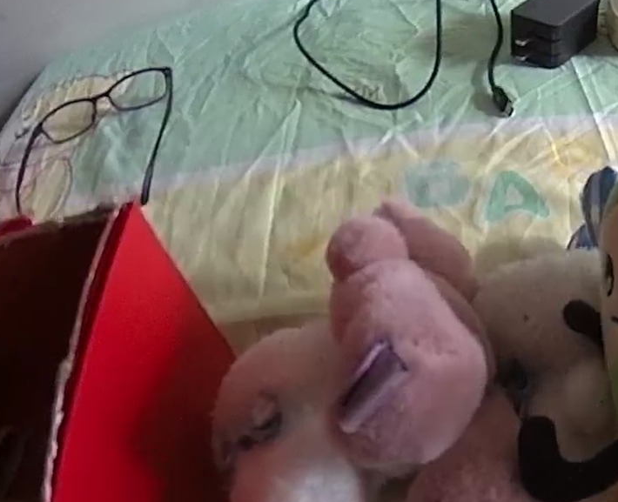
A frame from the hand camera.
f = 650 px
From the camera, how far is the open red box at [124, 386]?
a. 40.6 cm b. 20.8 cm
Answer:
b. 20.8 cm
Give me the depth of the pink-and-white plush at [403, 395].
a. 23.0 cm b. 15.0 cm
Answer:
b. 15.0 cm
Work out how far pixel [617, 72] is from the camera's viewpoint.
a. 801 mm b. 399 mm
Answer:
b. 399 mm
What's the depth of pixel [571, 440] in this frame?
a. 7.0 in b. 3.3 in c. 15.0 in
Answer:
a. 7.0 in
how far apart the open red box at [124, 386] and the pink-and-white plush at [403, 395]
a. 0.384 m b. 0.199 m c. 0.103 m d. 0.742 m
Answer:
c. 0.103 m
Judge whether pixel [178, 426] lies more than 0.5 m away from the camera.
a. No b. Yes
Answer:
a. No
